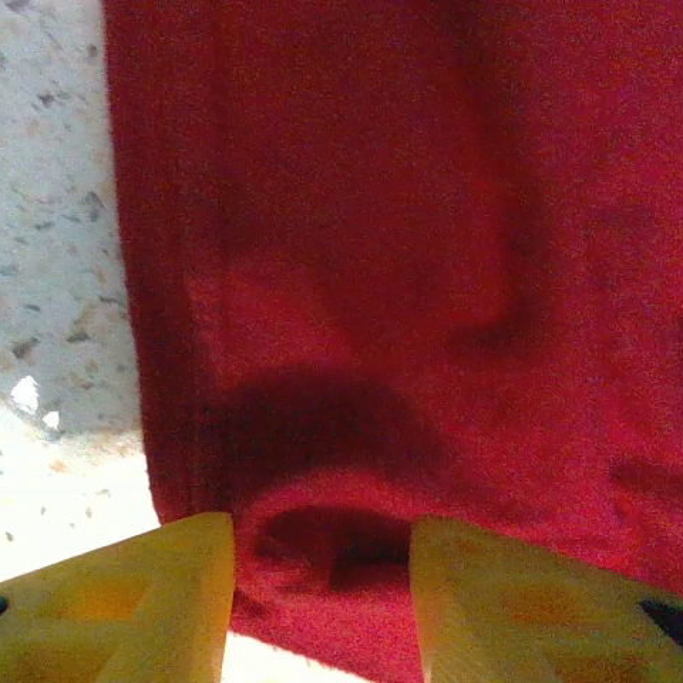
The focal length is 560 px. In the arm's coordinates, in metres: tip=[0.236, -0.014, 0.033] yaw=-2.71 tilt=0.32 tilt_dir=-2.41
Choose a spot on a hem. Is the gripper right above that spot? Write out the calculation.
Hem: at (327, 541)
Where the gripper would land: (301, 501)
Gap right in the image ≈ 0.005 m
Gap up in the image ≈ -0.010 m
Image right, in the arm's axes = (cos(yaw), sin(yaw)) = (cos(-2.71), sin(-2.71)) = (-0.908, -0.418)
Image up, in the arm's axes = (-sin(yaw), cos(yaw)) = (0.418, -0.908)
Move = gap right × image right + gap up × image up = 0.005 × (-0.908, -0.418) + (-0.010) × (0.418, -0.908) = (-0.009, 0.007) m
Target = tip + move = (0.236, -0.014) + (-0.009, 0.007) = (0.227, -0.007) m
Length of the move = √((-0.009)² + 0.007²) = 0.011 m
Lined up (within 0.02 m)? 0.011 < 0.02, so yes
